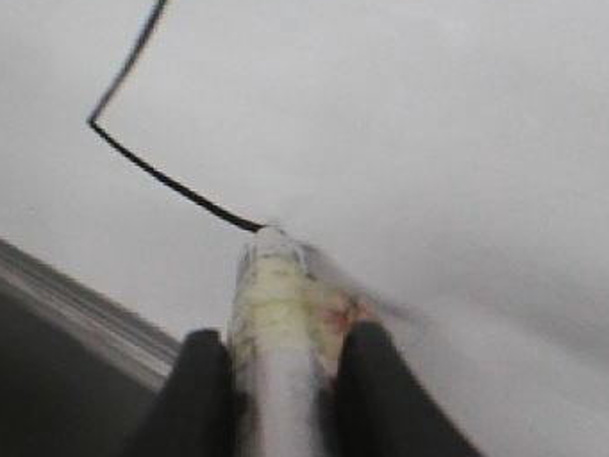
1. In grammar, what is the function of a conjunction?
A conjunction joins words, phrases or clauses together.
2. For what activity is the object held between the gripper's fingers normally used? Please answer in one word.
Writing
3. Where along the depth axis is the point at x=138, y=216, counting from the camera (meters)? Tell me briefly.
Estimated at 0.234 meters.
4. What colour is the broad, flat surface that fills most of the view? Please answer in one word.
White
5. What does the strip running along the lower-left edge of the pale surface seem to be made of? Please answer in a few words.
It appears to be grey metal.
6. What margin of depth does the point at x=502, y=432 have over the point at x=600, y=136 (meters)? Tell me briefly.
My estimate is 0.046 meters.
